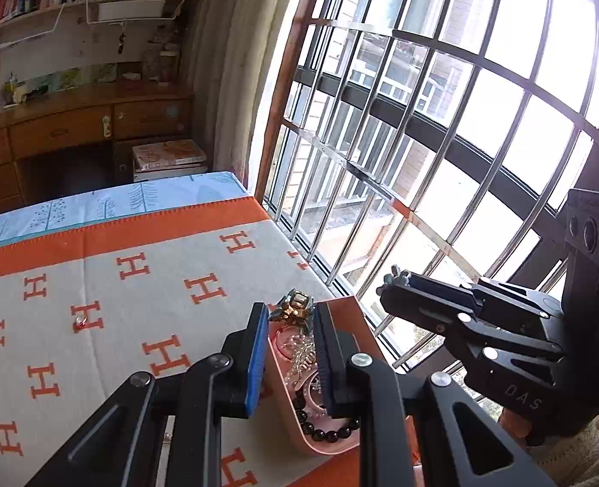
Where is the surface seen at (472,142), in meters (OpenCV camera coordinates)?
(0.365, -0.208, 0.436)

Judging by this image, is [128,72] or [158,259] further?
[128,72]

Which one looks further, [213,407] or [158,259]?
[158,259]

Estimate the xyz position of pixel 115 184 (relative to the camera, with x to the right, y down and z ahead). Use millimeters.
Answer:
(-828, -260, 956)

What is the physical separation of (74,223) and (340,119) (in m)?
0.732

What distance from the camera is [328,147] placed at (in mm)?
761

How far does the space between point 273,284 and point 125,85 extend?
4.158ft

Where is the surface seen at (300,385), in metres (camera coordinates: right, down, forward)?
(0.002, 0.151, 0.253)

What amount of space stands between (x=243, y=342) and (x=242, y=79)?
720mm

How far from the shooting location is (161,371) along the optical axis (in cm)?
24.3

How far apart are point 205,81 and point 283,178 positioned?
20.82 inches

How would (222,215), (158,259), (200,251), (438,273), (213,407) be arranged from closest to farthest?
(213,407), (158,259), (200,251), (222,215), (438,273)

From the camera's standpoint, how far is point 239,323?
0.324m

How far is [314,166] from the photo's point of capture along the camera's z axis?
838 millimetres

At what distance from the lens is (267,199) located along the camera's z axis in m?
1.103

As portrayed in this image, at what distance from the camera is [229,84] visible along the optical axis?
650 mm

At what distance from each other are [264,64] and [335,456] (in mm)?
793

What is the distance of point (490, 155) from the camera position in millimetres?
410

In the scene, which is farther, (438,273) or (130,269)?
(438,273)

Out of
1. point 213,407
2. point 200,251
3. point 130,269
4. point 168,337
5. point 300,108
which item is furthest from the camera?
point 300,108

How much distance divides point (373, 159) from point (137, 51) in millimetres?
1406

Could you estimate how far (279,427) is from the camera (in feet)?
0.773

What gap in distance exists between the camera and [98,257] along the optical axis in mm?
320
